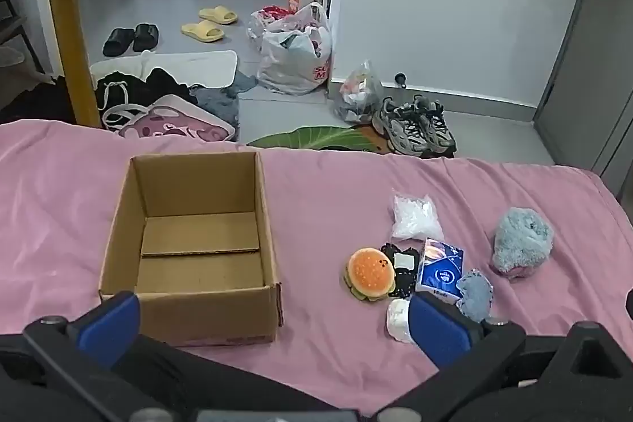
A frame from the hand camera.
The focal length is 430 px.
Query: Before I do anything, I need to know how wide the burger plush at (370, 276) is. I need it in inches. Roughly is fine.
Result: 2
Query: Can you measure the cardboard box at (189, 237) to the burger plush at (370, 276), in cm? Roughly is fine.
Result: 21
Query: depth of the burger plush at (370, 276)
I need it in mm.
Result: 438
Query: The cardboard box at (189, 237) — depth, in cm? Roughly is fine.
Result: 49
